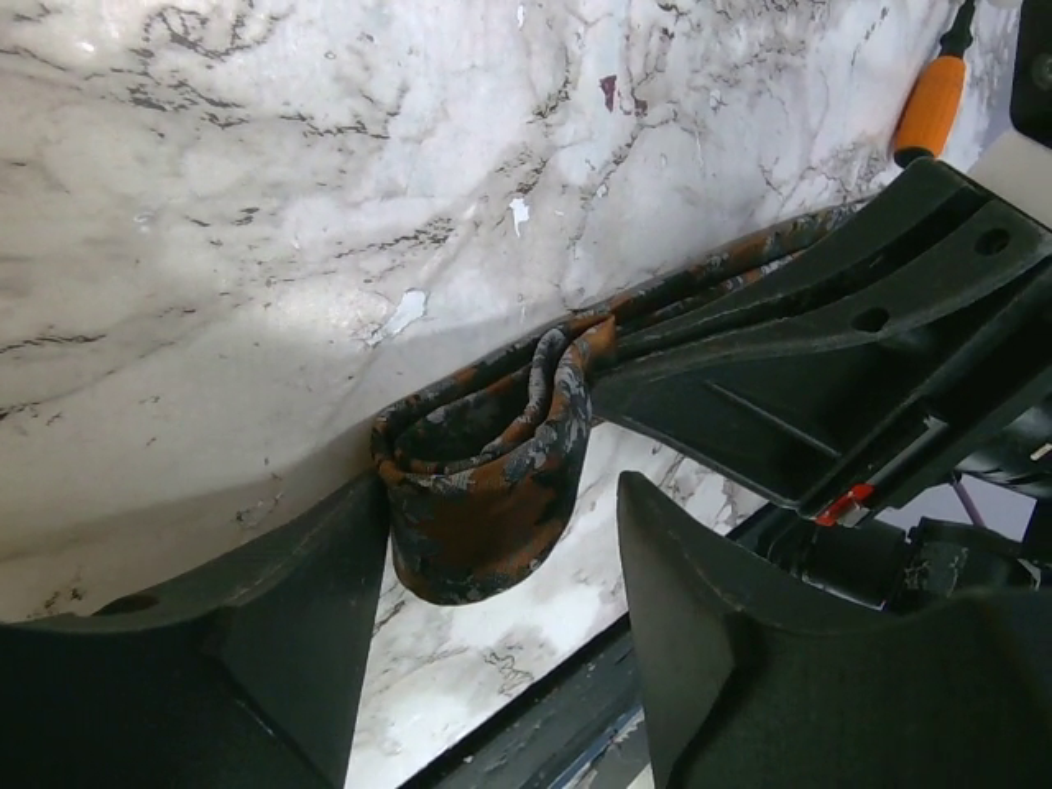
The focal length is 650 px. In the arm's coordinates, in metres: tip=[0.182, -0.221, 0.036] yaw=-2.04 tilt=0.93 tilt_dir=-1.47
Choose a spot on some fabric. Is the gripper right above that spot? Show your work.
Fabric: pixel (510, 467)
Spot straight below the gripper: (502, 484)
Error right in the picture ≈ -0.009 m
Error up in the picture ≈ 0.013 m
Picture right, in the arm's axes = (cos(yaw), sin(yaw)) = (cos(-2.04), sin(-2.04)) = (-0.452, -0.892)
Picture up, in the arm's axes = (-sin(yaw), cos(yaw)) = (0.892, -0.452)
Move = error right * picture right + error up * picture up = -0.009 * (-0.452, -0.892) + 0.013 * (0.892, -0.452) = (0.016, 0.002) m
Target = tip + move = (0.182, -0.221) + (0.016, 0.002) = (0.198, -0.219) m
Distance to move = sqrt(0.016^2 + 0.002^2) = 0.016 m
Lined up (within 0.02 m)? 0.016 < 0.02, so yes
